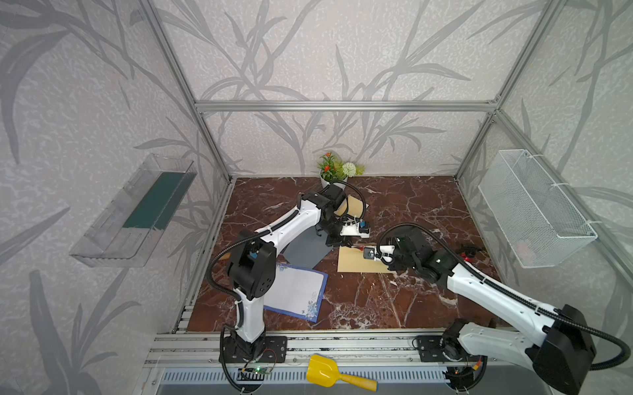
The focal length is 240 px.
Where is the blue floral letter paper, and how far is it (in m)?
(298, 292), 0.859 m
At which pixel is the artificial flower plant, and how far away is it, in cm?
(330, 167), 104.4 cm
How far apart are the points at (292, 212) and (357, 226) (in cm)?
22.8
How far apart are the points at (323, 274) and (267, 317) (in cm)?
23.5
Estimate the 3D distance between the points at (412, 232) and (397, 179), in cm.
65.4
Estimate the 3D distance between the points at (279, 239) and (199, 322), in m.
0.541
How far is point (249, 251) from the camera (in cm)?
55.2
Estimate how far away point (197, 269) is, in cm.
97.0
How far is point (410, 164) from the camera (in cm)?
122.6
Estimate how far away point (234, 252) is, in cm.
51.3
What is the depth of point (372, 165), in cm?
122.8
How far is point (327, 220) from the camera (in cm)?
69.3
